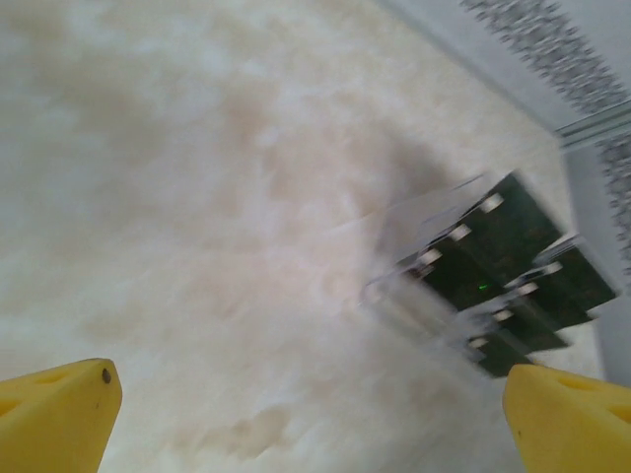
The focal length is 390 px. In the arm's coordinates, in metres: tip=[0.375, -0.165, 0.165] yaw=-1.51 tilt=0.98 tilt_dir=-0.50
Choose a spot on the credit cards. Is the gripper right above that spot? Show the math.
Credit cards: at (503, 260)
Where the gripper would land: (136, 371)
Error right in the picture ≈ 0.243 m
Error up in the picture ≈ 0.085 m
Picture right, in the arm's axes = (cos(yaw), sin(yaw)) = (cos(-1.51), sin(-1.51)) = (0.061, -0.998)
Picture up, in the arm's axes = (-sin(yaw), cos(yaw)) = (0.998, 0.061)
Move = error right × picture right + error up × picture up = 0.243 × (0.061, -0.998) + 0.085 × (0.998, 0.061) = (0.100, -0.237) m
Target = tip + move = (0.375, -0.165) + (0.100, -0.237) = (0.475, -0.402) m
Distance to move = √(0.100² + (-0.237)²) = 0.257 m
Lined up (within 0.02 m)? 0.257 ≥ 0.02, so no
